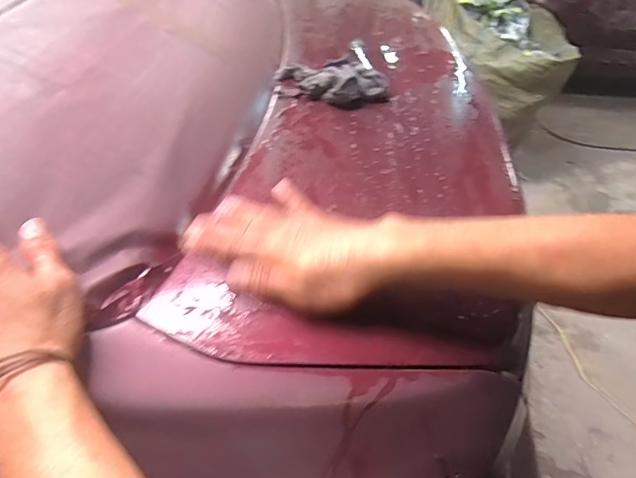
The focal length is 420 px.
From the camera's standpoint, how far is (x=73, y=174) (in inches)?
15.86

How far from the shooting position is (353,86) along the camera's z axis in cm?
62.1

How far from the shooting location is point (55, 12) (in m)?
0.50

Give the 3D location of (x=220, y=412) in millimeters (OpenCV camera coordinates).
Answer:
(-74, 133, 325)

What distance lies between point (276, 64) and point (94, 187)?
412 millimetres

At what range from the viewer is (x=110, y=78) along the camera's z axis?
48.4cm

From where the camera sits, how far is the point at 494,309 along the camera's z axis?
39.5 centimetres

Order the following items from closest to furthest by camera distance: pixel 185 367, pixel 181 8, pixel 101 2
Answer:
pixel 185 367 → pixel 101 2 → pixel 181 8

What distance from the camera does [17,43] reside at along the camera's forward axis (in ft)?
1.46

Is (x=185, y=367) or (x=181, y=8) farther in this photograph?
(x=181, y=8)

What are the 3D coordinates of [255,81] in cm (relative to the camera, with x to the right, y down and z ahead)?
(-9.5, -24.1, 64.8)

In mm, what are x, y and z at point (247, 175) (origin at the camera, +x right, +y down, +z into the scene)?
(-83, -74, 499)

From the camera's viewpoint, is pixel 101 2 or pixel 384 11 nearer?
pixel 101 2

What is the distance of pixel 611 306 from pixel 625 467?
4.351 feet

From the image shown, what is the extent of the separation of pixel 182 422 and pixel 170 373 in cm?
3.7

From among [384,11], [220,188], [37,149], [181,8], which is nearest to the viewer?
[37,149]

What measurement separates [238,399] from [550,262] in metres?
0.26

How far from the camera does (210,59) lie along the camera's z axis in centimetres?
60.8

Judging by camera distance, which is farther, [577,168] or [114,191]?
[577,168]

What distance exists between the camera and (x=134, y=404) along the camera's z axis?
317 mm

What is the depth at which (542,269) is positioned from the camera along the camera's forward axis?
32.3cm

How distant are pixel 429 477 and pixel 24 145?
46.1cm

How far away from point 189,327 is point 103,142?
8.66 inches
